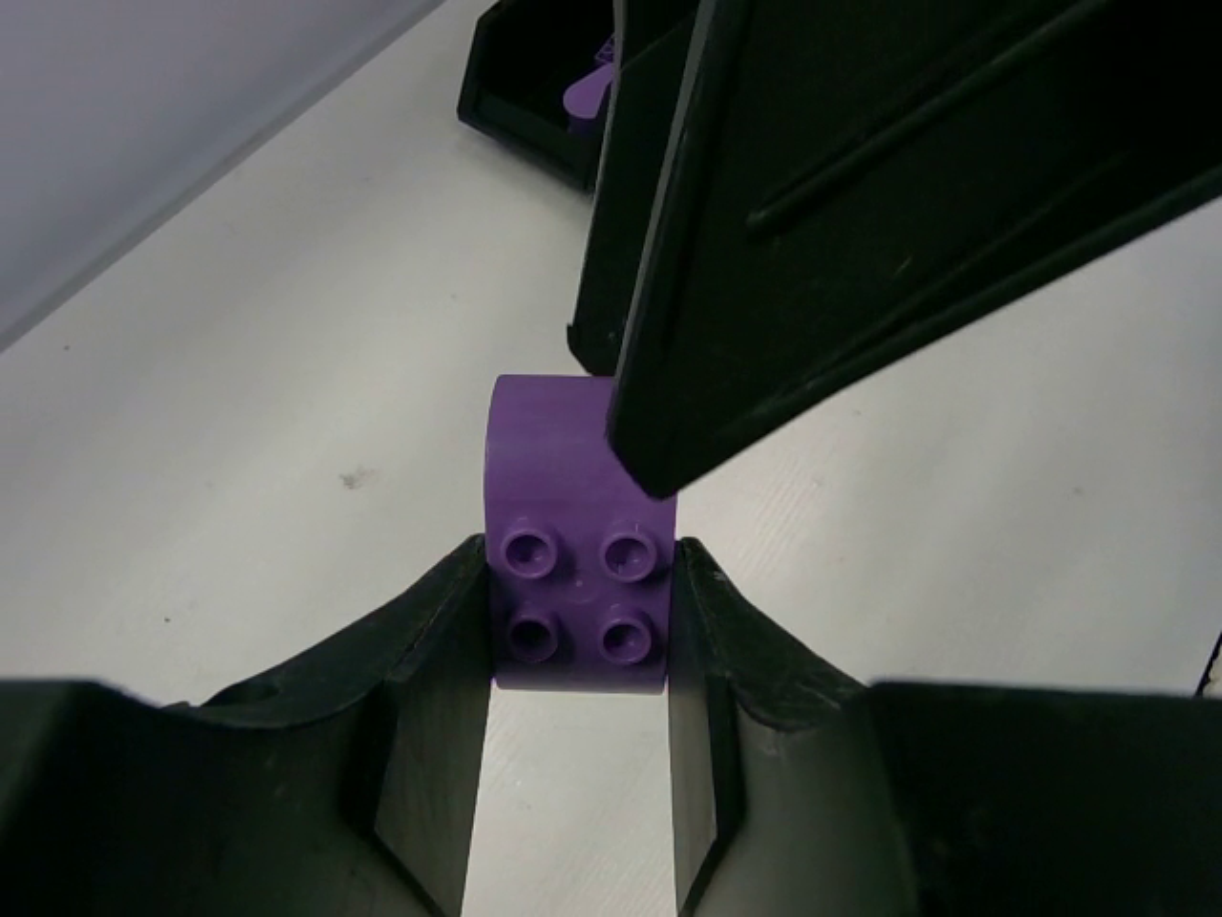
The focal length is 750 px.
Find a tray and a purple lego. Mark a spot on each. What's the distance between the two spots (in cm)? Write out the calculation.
Tray: pixel (506, 107), depth ≈ 51.5 cm
Purple lego: pixel (579, 574), depth ≈ 12.2 cm
Gap in the image plane ≈ 27.5 cm
Depth gap = 51.5 - 12.2 = 39.3 cm
Total distance = √(gap in the image plane² + depth gap²) = √(27.5² + 39.3²) = 48.0 cm
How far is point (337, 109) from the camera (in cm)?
57.7
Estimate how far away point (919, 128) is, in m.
0.082
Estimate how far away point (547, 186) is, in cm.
53.8
